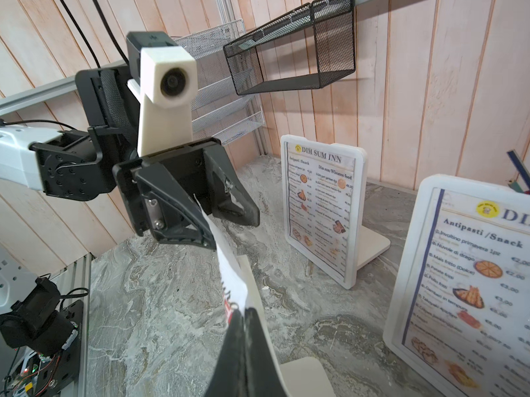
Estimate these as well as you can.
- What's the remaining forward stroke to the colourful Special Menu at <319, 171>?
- 0.250 m
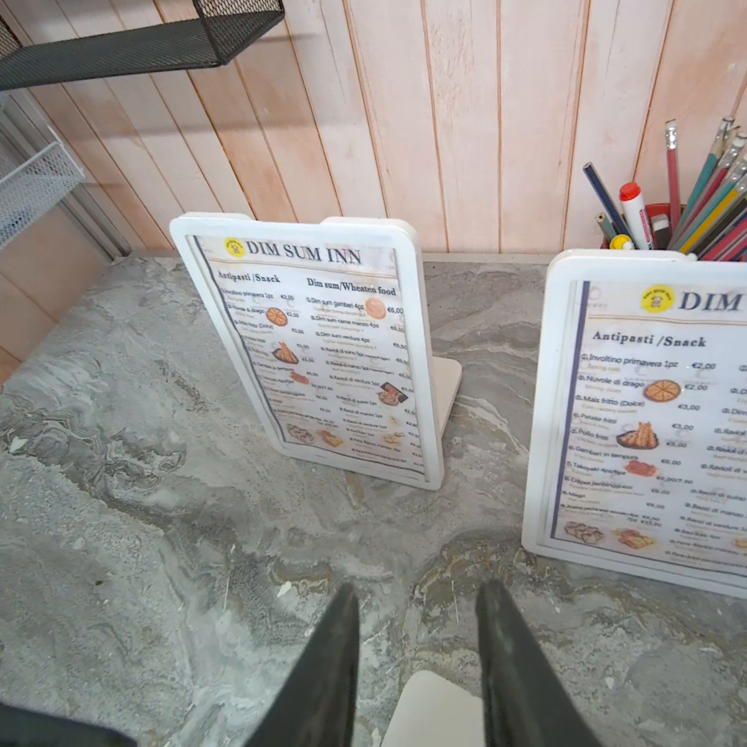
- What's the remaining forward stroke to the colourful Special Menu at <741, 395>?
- 0.117 m
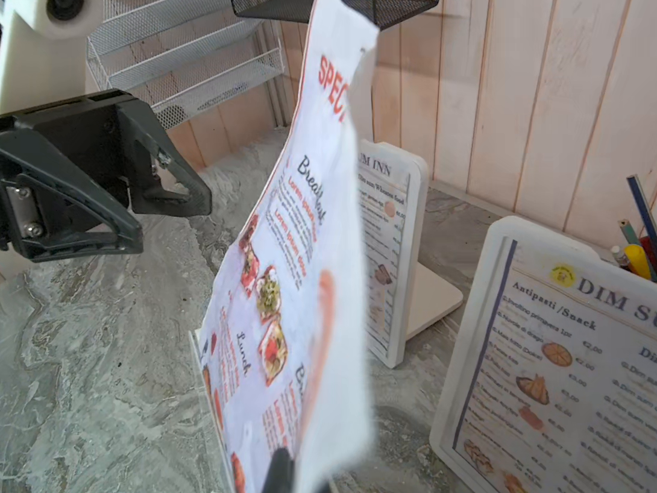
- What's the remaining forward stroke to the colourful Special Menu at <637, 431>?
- 0.101 m
